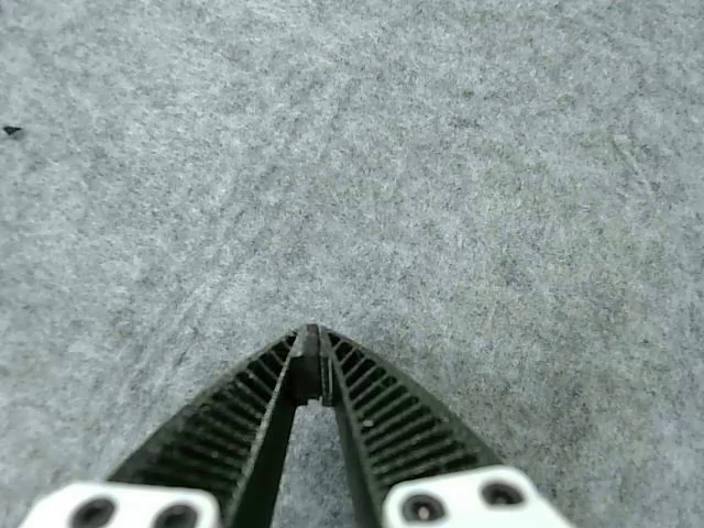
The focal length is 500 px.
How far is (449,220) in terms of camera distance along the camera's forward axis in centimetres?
17.4

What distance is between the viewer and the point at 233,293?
0.535 feet

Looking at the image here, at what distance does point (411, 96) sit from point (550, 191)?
0.062 m

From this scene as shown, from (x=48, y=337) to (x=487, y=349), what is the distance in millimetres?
138

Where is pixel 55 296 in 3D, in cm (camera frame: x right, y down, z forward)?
(-9.1, 1.2, 16.1)

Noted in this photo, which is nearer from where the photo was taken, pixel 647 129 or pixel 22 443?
pixel 22 443

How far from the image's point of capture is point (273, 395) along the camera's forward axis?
10.4 centimetres

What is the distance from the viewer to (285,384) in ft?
0.363

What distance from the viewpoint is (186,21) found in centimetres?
19.5

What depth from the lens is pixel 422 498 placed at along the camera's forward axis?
72mm

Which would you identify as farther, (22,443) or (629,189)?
(629,189)

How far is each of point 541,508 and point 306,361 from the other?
61 millimetres

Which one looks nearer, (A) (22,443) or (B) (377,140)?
(A) (22,443)

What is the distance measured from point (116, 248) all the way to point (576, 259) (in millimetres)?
155

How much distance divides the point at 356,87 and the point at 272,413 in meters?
0.133

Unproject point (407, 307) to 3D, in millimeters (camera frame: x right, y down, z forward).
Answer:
(22, 16, 163)

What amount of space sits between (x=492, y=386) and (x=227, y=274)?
0.092m

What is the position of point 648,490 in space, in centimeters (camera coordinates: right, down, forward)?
(9.1, 6.9, 14.8)

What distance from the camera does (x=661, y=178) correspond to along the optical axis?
0.595ft

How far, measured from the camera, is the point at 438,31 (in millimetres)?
199

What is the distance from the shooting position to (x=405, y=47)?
0.196m
